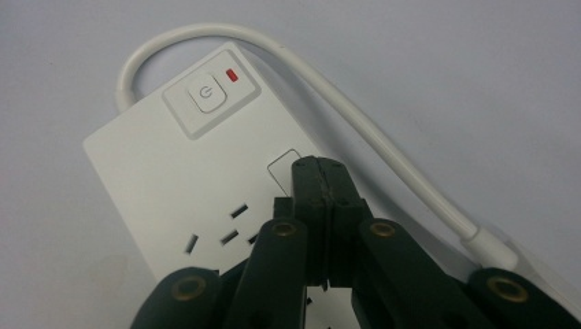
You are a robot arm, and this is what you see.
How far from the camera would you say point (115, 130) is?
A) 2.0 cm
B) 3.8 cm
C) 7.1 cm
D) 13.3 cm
D
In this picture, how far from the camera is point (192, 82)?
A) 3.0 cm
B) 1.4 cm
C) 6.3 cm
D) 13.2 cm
D
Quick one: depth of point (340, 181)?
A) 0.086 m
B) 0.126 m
A
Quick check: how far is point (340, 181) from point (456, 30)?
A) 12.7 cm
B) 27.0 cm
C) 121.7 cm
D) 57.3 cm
A
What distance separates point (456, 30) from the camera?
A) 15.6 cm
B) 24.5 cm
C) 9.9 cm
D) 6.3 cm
A
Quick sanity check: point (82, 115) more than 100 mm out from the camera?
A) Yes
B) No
A
